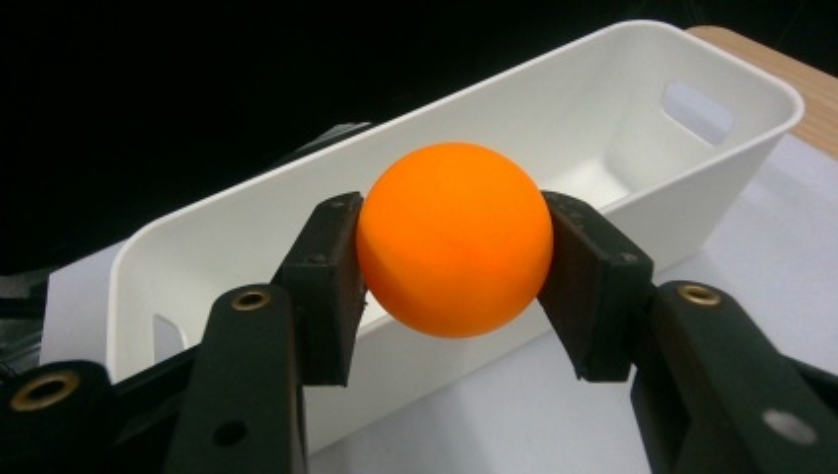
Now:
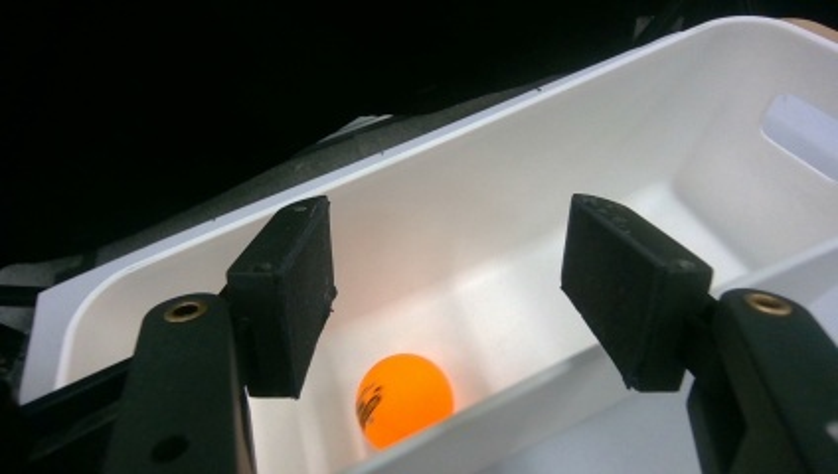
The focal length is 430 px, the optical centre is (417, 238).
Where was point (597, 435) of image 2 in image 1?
[541, 354]
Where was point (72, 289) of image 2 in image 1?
[83, 267]
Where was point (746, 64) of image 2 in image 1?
[646, 57]
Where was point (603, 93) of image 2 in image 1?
[536, 80]
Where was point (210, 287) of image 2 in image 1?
[221, 241]
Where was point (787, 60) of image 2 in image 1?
[672, 53]
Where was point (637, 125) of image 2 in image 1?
[567, 107]
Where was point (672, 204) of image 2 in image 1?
[605, 175]
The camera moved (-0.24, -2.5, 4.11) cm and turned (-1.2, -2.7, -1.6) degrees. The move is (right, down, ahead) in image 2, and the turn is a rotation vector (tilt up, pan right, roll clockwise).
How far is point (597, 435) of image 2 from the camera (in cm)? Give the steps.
Same point in image 1: (541, 354)
Lens distortion: small
Without the rotation = (541, 354) rotated by (1.2, 2.7, 1.6) degrees = (559, 350)
Disparity in y = 350 - 435 = -85 px
Pixels from centre = 350 - 238 = 112 px
Depth = (focal length * move down - pixels from centre * move ahead) / disparity = (430 * (-2.5) - 112 * 4.11) / (-85) = (-1075 - 460.32) / (-85) = -1535.32 / (-85) = 18.1 cm
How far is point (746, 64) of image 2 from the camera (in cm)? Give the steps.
Same point in image 1: (646, 57)
Lens distortion: small
Without the rotation = (646, 57) rotated by (1.2, 2.7, 1.6) degrees = (680, 48)
Disparity in x = 680 - 746 = -66 px
Pixels from centre = 680 - 417 = 263 px
Depth = (focal length * move right - pixels from centre * move ahead) / disparity = (430 * (-0.24) - 263 * 4.11) / (-66) = (-103.2 - 1080.93) / (-66) = -1184.13 / (-66) = 17.9 cm
